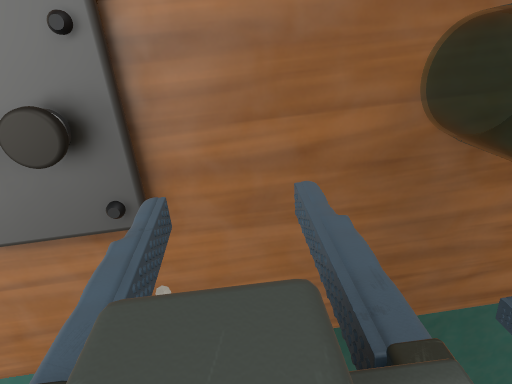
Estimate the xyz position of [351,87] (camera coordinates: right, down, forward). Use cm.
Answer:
(8.3, -9.1, 30.1)

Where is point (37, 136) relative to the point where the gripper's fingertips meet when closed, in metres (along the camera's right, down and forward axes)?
(-0.146, -0.046, 0.082)

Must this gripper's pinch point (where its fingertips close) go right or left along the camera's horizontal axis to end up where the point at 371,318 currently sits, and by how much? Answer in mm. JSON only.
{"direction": "right", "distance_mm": 39}

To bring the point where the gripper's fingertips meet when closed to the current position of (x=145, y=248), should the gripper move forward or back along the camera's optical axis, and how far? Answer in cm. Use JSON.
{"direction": "back", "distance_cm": 4.5}

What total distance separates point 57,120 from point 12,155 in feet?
0.137

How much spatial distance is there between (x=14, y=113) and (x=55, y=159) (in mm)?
40

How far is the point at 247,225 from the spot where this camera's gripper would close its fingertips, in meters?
0.179

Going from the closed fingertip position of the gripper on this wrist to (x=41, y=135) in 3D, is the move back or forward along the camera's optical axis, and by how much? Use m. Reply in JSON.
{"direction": "forward", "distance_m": 0.082}

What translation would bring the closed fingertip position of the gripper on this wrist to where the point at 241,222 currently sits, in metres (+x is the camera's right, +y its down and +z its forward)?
(-0.003, 0.024, 0.175)

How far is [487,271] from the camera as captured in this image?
1.315 ft

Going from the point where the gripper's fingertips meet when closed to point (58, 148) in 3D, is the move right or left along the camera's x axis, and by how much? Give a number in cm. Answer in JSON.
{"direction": "left", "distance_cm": 13.4}

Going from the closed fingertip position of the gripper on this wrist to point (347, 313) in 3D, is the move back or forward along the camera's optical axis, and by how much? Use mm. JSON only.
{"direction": "back", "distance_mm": 78}

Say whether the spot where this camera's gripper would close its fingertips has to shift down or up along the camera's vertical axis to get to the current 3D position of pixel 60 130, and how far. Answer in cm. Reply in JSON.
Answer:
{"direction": "up", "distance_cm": 5.1}

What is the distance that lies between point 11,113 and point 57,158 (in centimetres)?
4.1

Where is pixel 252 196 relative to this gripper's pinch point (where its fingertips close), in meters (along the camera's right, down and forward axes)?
(0.008, -0.002, 0.165)

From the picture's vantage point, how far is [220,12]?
0.880 feet

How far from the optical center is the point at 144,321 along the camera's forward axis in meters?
0.044

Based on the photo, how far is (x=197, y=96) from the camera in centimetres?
29.1

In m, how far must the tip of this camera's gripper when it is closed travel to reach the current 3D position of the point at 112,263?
0.067

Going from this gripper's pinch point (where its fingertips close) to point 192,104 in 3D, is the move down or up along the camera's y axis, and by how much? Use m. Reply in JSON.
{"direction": "up", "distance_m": 0.080}
